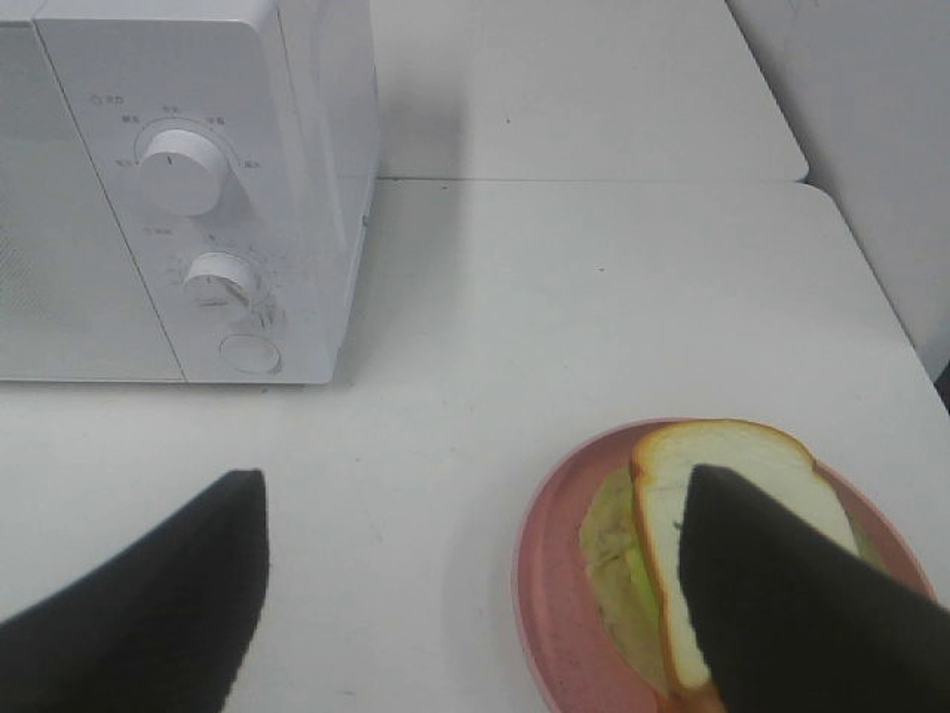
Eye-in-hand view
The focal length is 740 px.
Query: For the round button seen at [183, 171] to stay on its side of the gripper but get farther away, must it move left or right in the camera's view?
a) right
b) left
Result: b)
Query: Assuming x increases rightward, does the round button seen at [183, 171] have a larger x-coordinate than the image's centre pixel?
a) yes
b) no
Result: b)
